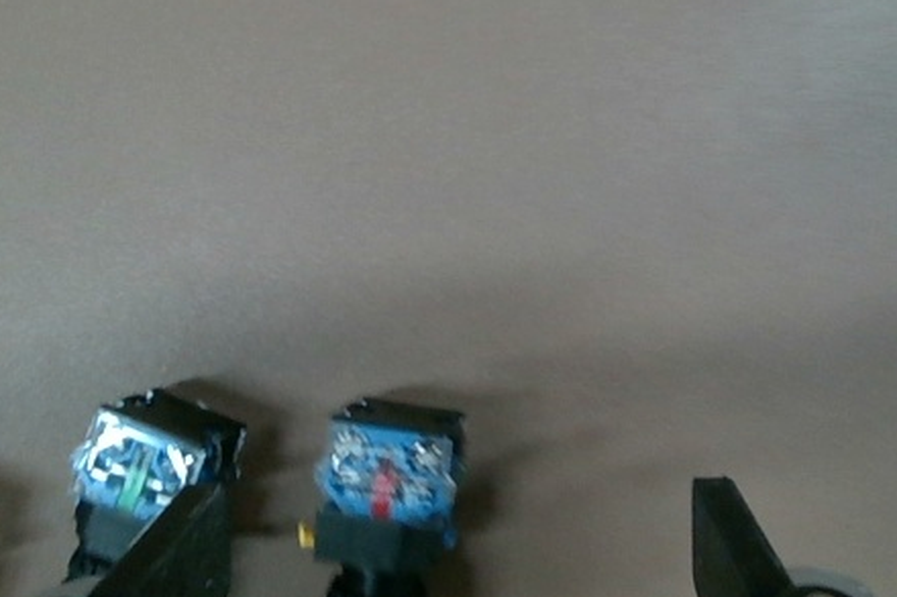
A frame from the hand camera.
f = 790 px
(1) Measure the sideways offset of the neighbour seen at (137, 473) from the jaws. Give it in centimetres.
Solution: left: 8.9 cm
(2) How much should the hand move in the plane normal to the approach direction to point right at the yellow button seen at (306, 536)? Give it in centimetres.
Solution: left: 4.4 cm; down: 3.4 cm
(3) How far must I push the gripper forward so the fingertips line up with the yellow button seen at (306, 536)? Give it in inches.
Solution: approx. 1.7 in
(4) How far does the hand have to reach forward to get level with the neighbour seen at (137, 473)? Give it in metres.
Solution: approx. 0.046 m
